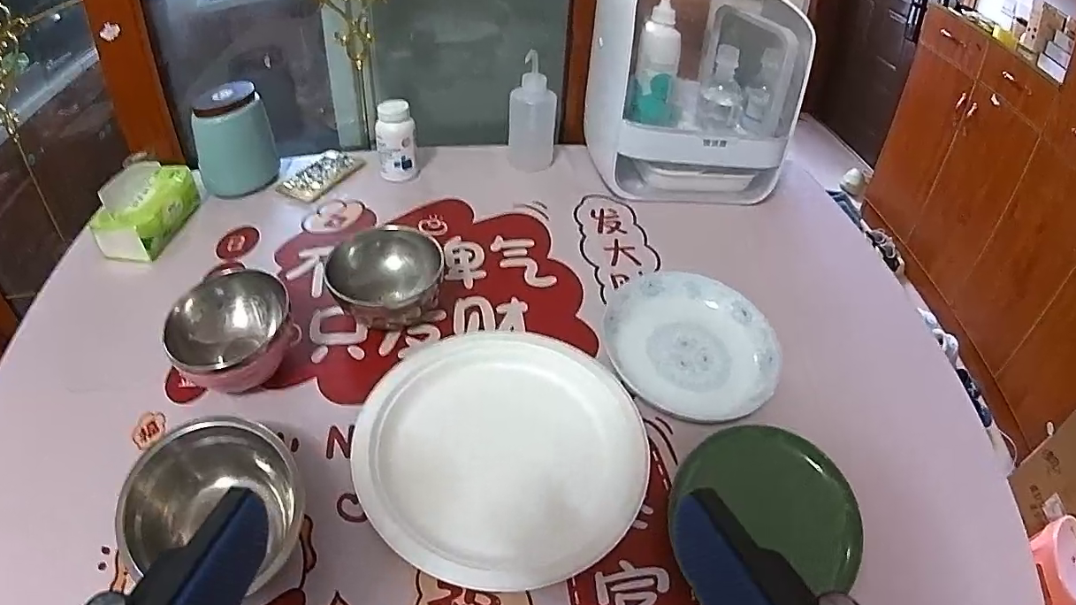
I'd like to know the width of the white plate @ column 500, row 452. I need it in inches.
Approximately 9.0 inches.
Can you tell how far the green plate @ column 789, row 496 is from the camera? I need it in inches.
Approximately 14.6 inches.
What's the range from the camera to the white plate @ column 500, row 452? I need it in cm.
Approximately 42.2 centimeters.
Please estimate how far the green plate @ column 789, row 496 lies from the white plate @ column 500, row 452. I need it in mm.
Approximately 244 millimeters.
